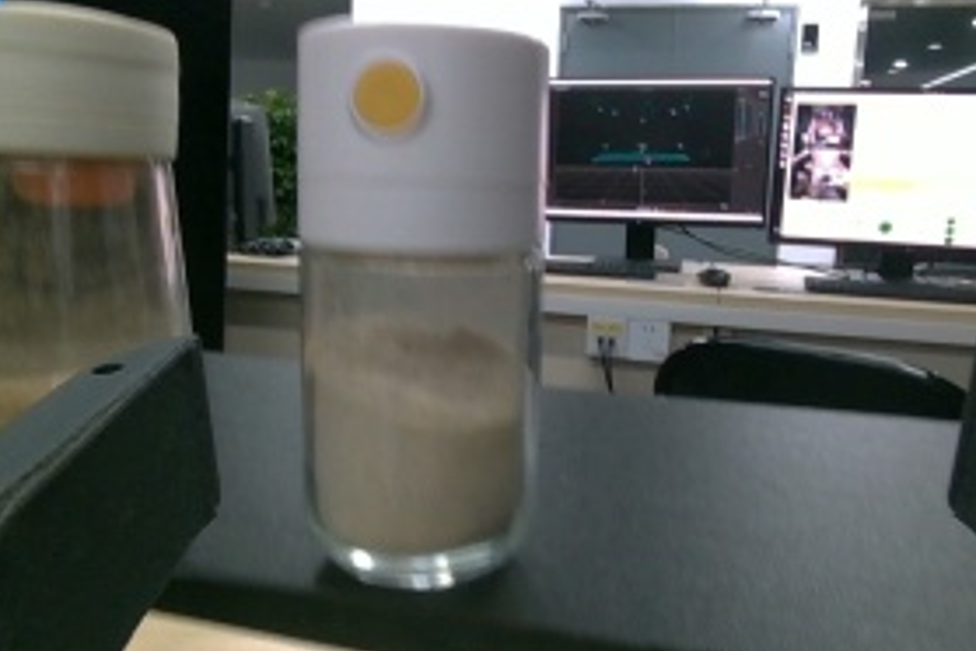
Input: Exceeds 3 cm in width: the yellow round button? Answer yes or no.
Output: No.
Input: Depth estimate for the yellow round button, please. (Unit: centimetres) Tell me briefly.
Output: Looks like 17 cm.
